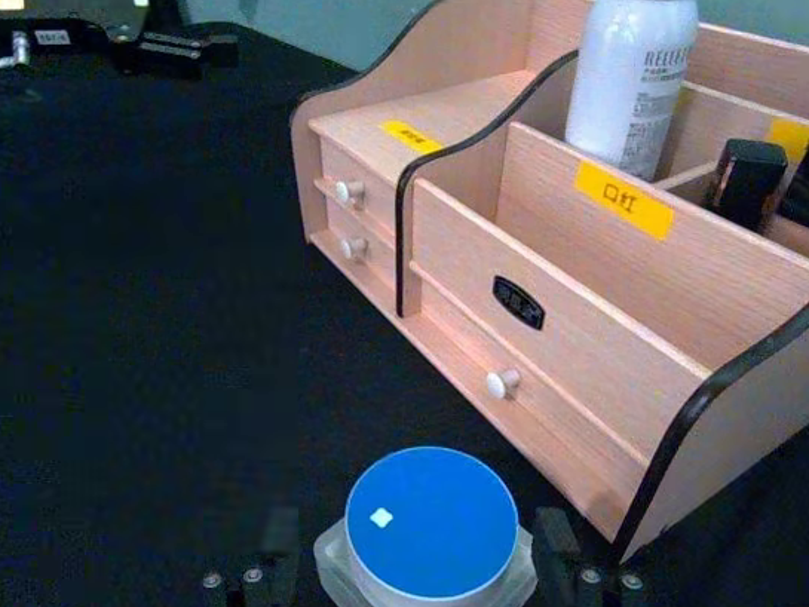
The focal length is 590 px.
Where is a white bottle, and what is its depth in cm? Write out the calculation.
Pixel: (637, 74)
Edge pixels: (579, 57), (682, 86)
Apparent size = √((682 − 579)² + (86 − 57)²) = 107 px
Physical size ≈ 4.4 cm
Distance from the camera = focal length × physical size ÷ apparent size = 590 × 4.4 ÷ 107 = 24.3 cm
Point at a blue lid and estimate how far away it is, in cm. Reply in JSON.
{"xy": [432, 527], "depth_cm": 17.2}
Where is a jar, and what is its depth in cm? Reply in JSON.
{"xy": [420, 586], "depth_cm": 15.9}
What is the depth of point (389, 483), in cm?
18.3
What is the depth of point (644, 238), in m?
0.242
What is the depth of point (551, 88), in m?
0.288
